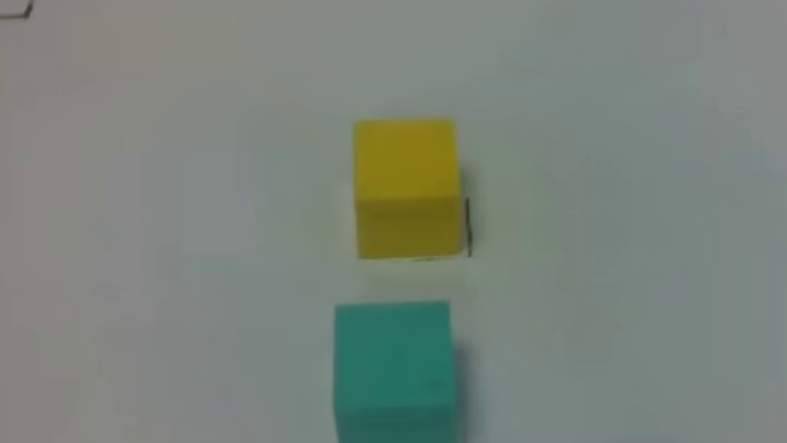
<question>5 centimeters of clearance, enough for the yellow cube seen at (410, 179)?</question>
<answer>Yes</answer>
